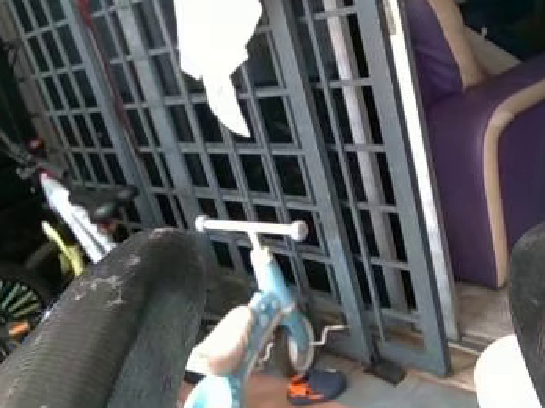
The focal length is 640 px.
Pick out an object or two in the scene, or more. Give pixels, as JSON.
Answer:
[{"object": "purple armchair", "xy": [525, 146]}]

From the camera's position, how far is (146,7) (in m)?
1.64

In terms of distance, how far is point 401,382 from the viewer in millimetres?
1438

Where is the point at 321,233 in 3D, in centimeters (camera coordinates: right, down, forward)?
(11.6, 6.9, 150.8)

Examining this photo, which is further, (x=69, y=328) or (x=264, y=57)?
(x=264, y=57)

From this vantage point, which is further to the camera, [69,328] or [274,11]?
[274,11]

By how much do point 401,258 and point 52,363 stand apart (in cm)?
138.0

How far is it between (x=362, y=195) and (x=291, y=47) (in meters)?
0.36

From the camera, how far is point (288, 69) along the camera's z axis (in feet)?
4.35

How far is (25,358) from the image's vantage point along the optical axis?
6.6 centimetres

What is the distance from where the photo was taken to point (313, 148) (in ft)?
4.50

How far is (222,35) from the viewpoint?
132.2cm

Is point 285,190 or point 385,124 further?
point 285,190

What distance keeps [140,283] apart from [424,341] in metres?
1.40

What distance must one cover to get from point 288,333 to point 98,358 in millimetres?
1487

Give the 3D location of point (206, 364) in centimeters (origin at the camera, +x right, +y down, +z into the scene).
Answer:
(-13.2, 32.5, 128.8)

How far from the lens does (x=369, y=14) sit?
1.16m

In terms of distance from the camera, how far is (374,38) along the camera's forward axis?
3.858 feet
